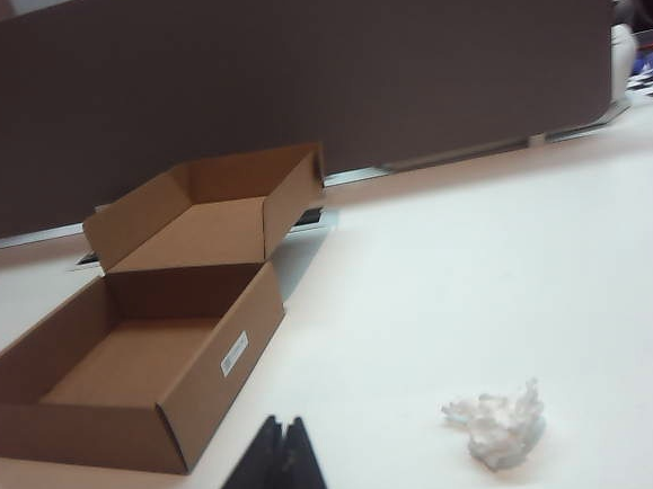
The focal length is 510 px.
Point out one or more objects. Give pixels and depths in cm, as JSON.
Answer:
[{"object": "box", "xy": [159, 364], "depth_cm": 47.8}]

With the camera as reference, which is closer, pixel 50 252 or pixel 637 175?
pixel 637 175

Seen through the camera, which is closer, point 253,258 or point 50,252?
point 253,258

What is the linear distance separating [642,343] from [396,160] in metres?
0.469

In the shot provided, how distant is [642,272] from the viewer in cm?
43.4

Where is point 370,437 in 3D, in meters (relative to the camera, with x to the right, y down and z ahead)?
(0.030, 0.130, 0.346)

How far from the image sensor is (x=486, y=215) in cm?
59.3

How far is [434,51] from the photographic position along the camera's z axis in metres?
0.685

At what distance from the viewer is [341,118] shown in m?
0.741

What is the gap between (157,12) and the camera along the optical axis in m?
0.685

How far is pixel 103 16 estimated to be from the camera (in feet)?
2.276

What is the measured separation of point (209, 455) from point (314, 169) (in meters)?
0.342

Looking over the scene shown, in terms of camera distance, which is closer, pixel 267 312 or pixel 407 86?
pixel 267 312

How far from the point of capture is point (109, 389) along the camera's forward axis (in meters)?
0.463

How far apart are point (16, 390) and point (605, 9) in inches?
31.00

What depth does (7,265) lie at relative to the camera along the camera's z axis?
32.91 inches

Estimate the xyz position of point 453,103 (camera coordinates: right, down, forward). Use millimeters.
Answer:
(180, -200, 721)

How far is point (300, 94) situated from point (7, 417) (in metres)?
0.523
